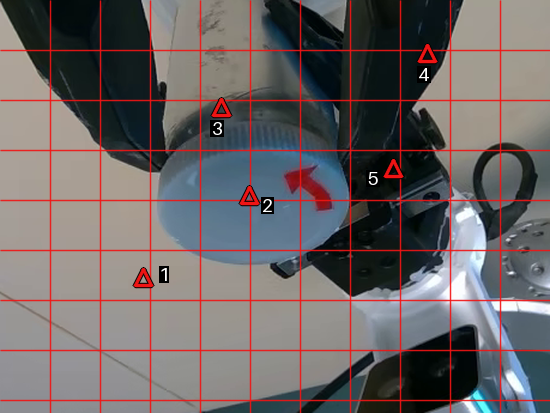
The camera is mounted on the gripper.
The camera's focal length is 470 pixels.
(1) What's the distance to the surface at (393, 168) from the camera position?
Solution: 13.9 centimetres
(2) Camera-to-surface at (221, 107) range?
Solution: 10.7 centimetres
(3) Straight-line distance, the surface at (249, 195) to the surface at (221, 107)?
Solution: 2.1 centimetres
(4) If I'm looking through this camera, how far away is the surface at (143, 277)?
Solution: 42.8 centimetres
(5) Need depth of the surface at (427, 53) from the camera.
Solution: 8.0 centimetres
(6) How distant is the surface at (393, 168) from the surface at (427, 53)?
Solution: 6.1 centimetres
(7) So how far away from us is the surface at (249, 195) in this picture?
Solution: 10.6 centimetres
